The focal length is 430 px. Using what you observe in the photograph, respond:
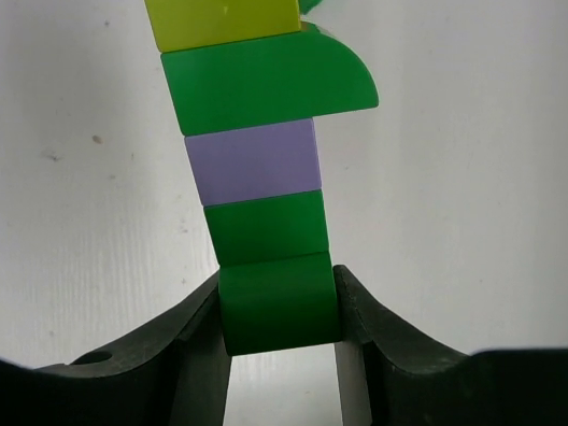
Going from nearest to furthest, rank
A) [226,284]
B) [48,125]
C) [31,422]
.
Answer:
1. [31,422]
2. [226,284]
3. [48,125]

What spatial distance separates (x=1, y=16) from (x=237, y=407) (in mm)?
293

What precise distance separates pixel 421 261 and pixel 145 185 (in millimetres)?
236

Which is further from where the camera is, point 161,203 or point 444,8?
point 444,8

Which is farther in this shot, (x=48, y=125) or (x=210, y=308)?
(x=48, y=125)

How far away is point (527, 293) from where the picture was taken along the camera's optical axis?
42.3 centimetres

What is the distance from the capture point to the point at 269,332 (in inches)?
4.53

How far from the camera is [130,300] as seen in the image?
0.927ft

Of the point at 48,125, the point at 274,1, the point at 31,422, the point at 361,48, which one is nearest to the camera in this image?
the point at 31,422

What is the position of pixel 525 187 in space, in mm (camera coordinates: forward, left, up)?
(410, -239, 25)

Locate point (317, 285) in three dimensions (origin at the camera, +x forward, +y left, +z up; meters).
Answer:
(0.114, -0.009, -0.019)

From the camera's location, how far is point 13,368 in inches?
1.51

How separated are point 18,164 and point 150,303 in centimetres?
11.6

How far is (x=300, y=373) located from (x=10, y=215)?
22.9 centimetres

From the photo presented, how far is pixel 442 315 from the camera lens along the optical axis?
383 millimetres

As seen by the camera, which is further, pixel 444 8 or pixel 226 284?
pixel 444 8

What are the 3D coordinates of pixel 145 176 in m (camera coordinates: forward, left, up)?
(0.281, 0.090, 0.023)

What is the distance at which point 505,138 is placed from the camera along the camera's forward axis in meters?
0.394

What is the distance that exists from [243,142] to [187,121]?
0.047 feet

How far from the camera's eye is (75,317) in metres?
0.271

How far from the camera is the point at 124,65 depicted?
0.271 metres

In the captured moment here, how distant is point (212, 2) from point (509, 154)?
0.383m

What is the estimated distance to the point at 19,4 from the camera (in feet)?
0.817
